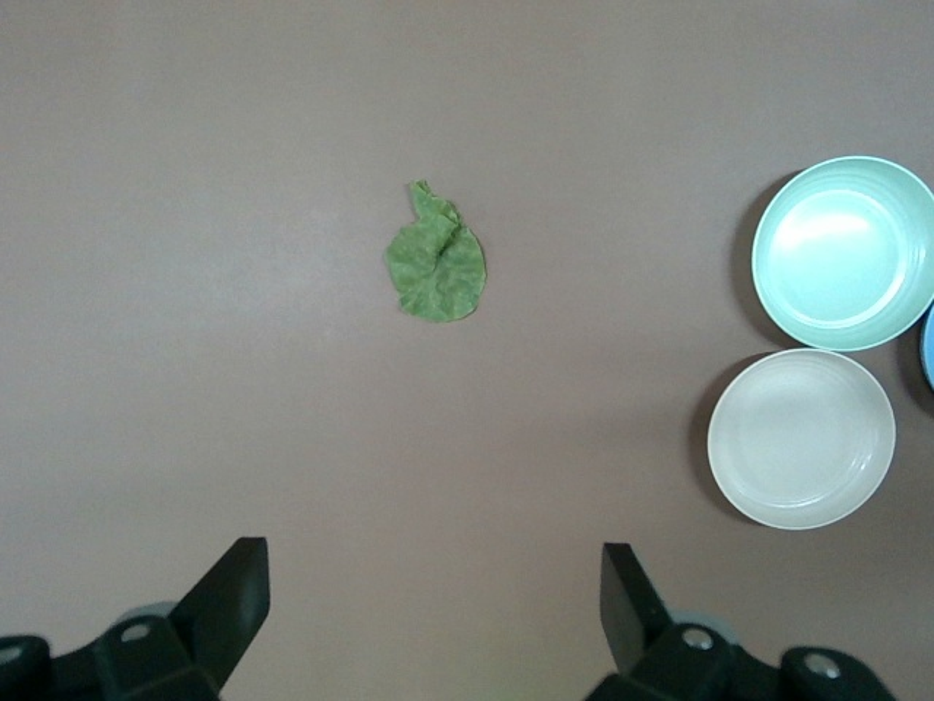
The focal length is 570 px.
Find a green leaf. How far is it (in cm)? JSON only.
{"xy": [435, 263], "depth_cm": 60.3}
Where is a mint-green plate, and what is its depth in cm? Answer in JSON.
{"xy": [844, 234], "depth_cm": 59.2}
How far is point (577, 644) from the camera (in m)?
0.657
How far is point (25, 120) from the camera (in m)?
0.604
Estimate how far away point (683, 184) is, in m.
0.597
